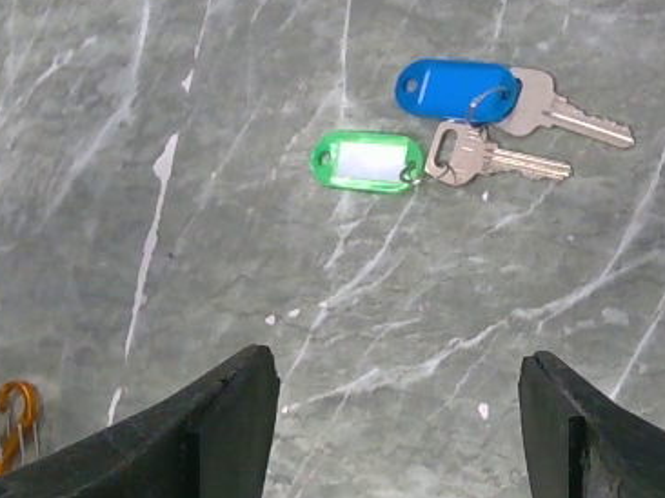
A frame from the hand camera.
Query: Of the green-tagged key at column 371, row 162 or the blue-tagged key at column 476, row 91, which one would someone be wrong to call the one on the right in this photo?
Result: The green-tagged key
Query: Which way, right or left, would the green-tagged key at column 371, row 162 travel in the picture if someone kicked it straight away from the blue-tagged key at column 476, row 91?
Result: Left
